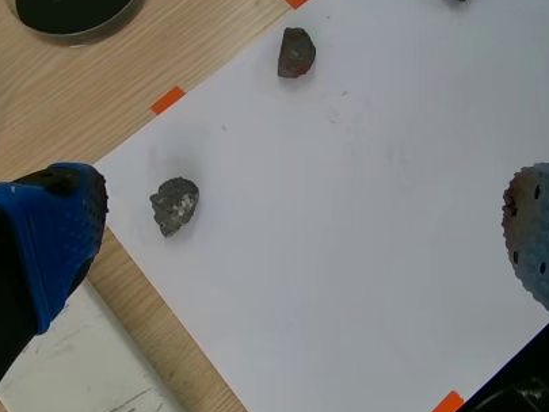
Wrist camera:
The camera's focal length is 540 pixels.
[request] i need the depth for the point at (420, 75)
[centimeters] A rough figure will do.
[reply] 29 cm
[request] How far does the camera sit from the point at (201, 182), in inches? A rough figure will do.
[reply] 11 in
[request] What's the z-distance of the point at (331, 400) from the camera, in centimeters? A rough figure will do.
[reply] 25 cm
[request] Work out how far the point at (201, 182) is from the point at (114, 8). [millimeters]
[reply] 124 mm
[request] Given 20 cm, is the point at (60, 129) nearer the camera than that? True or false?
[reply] false
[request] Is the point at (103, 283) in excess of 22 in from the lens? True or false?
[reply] false
